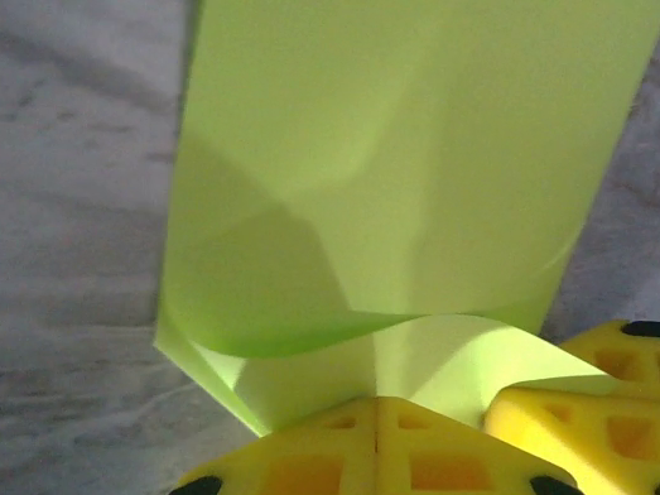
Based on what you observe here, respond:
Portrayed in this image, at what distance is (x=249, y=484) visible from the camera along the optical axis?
6.4cm

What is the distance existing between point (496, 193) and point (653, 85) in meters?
0.063

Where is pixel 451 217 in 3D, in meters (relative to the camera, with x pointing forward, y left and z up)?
(0.087, -0.022, 0.005)

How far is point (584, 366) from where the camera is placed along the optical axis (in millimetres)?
105

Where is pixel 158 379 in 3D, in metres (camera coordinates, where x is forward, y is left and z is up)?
(0.065, 0.022, -0.017)

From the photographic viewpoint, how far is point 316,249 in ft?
0.236

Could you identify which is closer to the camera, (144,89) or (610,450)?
(144,89)

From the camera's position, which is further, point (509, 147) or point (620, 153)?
point (620, 153)

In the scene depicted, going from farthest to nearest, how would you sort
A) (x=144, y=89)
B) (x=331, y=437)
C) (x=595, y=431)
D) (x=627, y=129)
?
(x=627, y=129) > (x=595, y=431) > (x=331, y=437) > (x=144, y=89)

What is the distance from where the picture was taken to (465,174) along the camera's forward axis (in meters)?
0.085

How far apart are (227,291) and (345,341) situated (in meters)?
0.024

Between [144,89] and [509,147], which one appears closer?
[144,89]

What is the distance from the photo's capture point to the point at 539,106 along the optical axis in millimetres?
91

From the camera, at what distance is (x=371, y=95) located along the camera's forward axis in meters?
0.068

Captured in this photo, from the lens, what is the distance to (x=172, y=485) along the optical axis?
72 millimetres

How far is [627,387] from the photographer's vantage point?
0.104 m

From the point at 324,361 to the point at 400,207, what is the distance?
27mm

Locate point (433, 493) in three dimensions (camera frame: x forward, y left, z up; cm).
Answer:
(6.0, -1.3, -3.0)

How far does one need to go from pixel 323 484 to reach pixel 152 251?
42mm

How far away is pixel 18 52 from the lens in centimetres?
4.5

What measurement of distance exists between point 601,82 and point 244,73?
82 millimetres

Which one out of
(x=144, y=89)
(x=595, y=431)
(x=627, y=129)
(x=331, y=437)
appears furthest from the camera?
(x=627, y=129)
